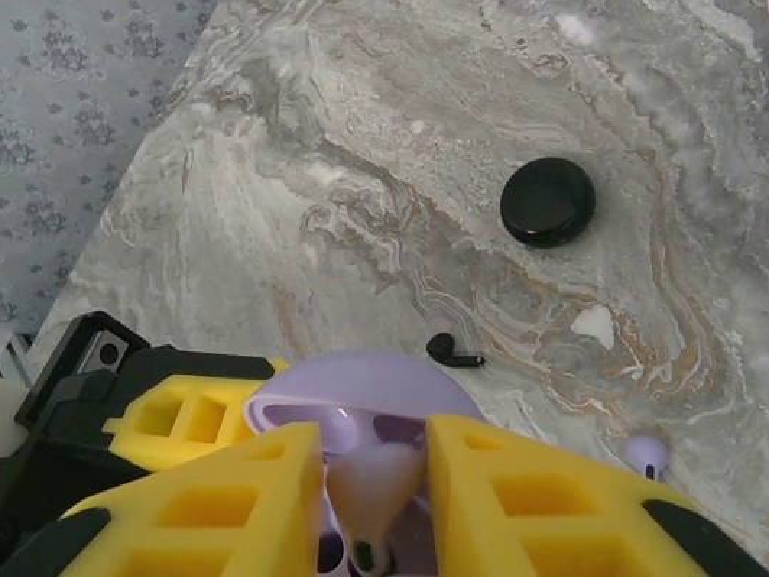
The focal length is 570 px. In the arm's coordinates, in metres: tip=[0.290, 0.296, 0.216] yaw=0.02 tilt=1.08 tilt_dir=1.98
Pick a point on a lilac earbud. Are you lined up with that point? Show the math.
Lilac earbud: at (373, 473)
Where the gripper would land if it went straight down: (374, 443)
Gap right in the image ≈ 0.002 m
Gap up in the image ≈ -0.005 m
Image right, in the arm's axes = (cos(yaw), sin(yaw)) = (cos(0.02), sin(0.02)) = (1.000, 0.020)
Image up, in the arm's axes = (-sin(yaw), cos(yaw)) = (-0.020, 1.000)
Move = gap right × image right + gap up × image up = 0.002 × (1.000, 0.020) + (-0.005) × (-0.020, 1.000) = (0.002, -0.005) m
Goal = tip + move = (0.290, 0.296) + (0.002, -0.005) = (0.292, 0.291) m
Distance to move = √(0.002² + (-0.005)²) = 0.005 m
Lined up (within 0.02 m)? 0.005 < 0.02, so yes
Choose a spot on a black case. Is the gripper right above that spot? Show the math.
Black case: at (547, 201)
Where the gripper would land if it went straight down: (374, 443)
Gap right in the image ≈ -0.012 m, ignoring height (the point only appears right of the landing spot because of the viewpoint)
Gap up in the image ≈ 0.136 m
Image right, in the arm's axes = (cos(yaw), sin(yaw)) = (cos(0.02), sin(0.02)) = (1.000, 0.020)
Image up, in the arm's axes = (-sin(yaw), cos(yaw)) = (-0.020, 1.000)
Move = gap right × image right + gap up × image up = -0.012 × (1.000, 0.020) + 0.136 × (-0.020, 1.000) = (-0.015, 0.136) m
Goal = tip + move = (0.290, 0.296) + (-0.015, 0.136) = (0.275, 0.432) m
Distance to move = √((-0.015)² + 0.136²) = 0.137 m
Lined up (within 0.02 m)? 0.137 ≥ 0.02, so no
